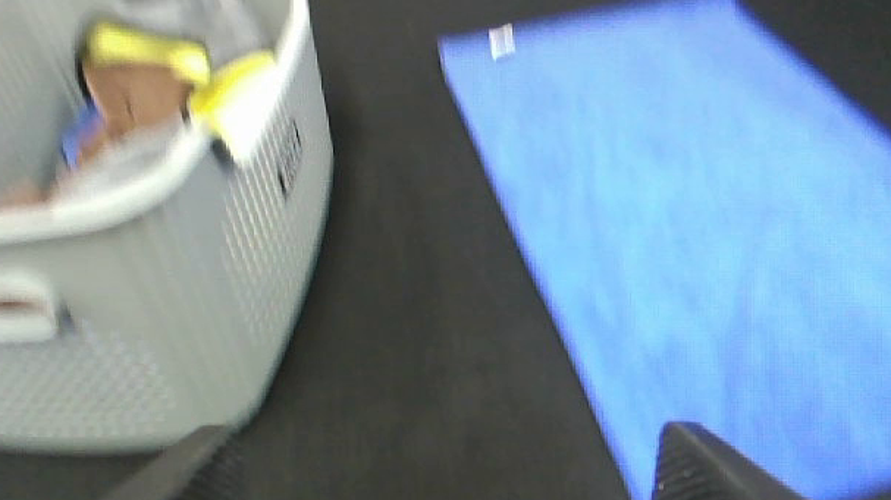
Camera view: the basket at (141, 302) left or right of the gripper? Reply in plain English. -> To bring the tool in line with the basket at (141, 302), nudge it left.
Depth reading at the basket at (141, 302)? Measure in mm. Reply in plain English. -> Along the camera's viewing axis, the basket at (141, 302) is 362mm out.
